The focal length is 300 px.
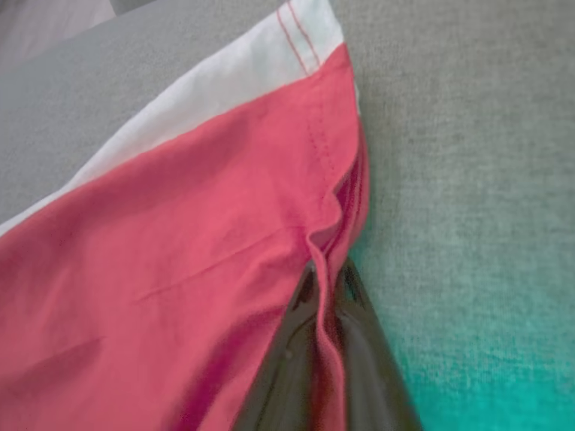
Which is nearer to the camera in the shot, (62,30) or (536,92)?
(536,92)

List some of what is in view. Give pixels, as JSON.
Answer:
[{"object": "shorts", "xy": [150, 269]}]

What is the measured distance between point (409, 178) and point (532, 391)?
7.5 centimetres

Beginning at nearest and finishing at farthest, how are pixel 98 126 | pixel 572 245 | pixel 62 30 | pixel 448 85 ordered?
pixel 572 245, pixel 448 85, pixel 98 126, pixel 62 30

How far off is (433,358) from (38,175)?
0.835 feet

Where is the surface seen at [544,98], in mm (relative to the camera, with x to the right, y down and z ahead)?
(91, -42, 94)

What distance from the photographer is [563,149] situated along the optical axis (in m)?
0.087

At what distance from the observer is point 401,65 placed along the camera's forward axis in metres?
0.122

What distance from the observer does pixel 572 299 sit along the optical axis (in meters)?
0.076

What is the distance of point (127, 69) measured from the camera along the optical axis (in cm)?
20.8

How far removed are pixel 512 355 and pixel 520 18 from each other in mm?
126

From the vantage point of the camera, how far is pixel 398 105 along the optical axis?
117 millimetres

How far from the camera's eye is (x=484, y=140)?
98 mm

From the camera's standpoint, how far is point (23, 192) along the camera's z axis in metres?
0.215

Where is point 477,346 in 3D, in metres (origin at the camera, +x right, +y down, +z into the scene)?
(0.057, 0.040, 0.084)

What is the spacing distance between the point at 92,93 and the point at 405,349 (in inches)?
9.72

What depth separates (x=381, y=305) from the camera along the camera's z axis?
9.8cm

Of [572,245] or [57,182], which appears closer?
[572,245]
